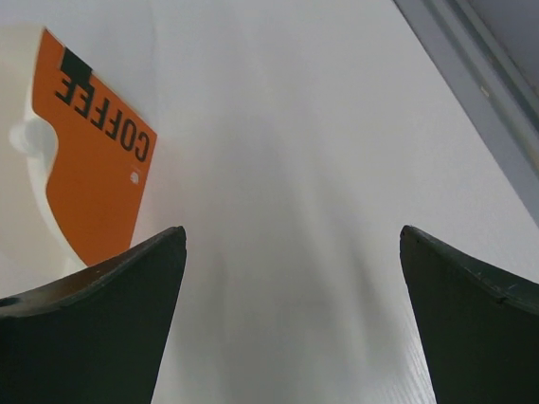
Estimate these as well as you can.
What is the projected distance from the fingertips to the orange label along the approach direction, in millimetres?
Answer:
Approx. 78 mm.
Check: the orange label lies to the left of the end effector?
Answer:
Yes.
